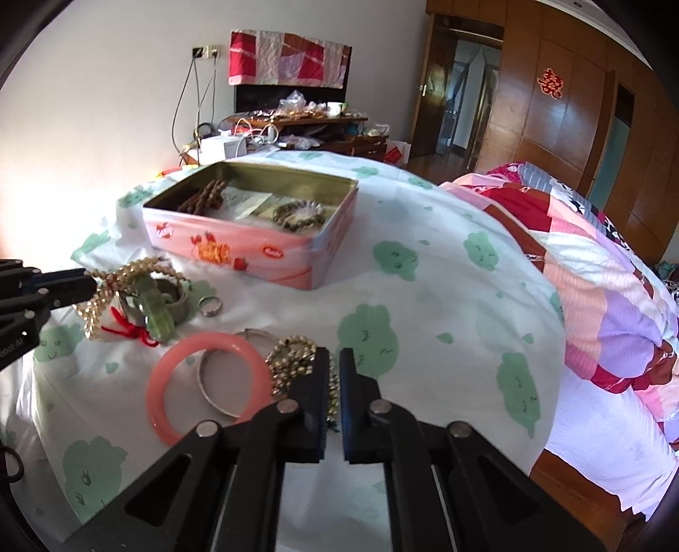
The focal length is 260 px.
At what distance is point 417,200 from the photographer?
35.4 cm

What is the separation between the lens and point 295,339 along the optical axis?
16.2cm

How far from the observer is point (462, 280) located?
0.23 m

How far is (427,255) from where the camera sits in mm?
256

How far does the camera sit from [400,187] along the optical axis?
0.38m

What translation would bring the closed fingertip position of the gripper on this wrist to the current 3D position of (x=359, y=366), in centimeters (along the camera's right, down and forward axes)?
(1.7, 1.3, 3.2)

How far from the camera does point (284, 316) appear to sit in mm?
186

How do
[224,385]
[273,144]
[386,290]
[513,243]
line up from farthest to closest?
[273,144] → [513,243] → [386,290] → [224,385]

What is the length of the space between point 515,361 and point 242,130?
157.9 cm

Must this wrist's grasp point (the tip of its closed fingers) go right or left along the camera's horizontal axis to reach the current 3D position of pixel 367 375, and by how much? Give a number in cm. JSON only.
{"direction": "right", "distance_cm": 2.2}

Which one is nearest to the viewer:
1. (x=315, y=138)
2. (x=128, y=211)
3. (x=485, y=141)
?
(x=128, y=211)

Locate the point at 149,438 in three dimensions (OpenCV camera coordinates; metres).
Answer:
(-0.102, 0.084, 0.101)

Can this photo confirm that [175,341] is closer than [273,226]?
Yes

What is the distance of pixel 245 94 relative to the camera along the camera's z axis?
1.13 metres

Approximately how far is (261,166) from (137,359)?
0.27 metres

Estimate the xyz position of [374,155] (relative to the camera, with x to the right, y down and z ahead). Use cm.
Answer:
(33.4, -105.0, 183.1)

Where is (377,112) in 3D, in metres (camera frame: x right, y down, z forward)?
(0.442, -1.710, 2.075)

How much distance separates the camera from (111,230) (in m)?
0.23

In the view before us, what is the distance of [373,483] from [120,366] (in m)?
0.17

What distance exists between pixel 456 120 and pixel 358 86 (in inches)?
114.82

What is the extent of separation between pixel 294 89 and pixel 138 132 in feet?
3.24

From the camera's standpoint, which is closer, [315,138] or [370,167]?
[370,167]

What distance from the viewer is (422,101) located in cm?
237.2

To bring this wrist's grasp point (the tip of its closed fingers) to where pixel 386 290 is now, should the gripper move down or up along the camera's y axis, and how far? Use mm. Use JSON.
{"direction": "up", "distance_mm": 35}

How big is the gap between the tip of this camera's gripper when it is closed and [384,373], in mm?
46

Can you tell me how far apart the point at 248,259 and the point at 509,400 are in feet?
0.73

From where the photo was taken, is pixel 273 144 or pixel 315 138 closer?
pixel 273 144
